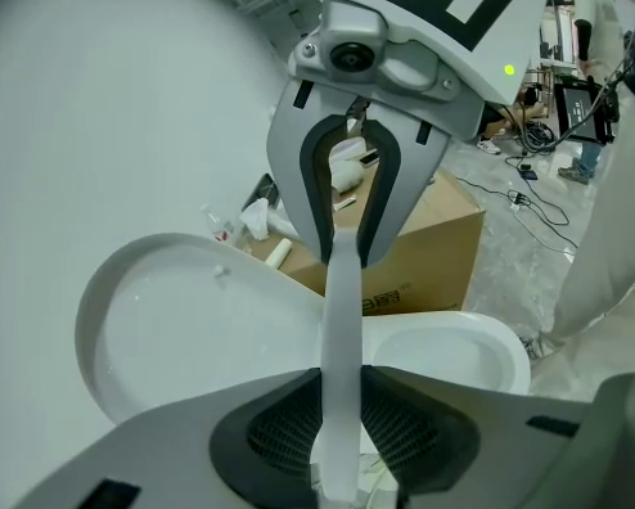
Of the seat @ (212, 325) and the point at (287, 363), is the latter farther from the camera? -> yes
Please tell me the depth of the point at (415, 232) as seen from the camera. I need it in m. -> about 0.40 meters
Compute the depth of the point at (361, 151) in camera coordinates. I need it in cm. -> about 162 centimeters
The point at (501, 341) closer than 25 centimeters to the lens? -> no
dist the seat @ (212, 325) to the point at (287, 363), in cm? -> about 19 centimeters
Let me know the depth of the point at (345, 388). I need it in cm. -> about 9 centimeters
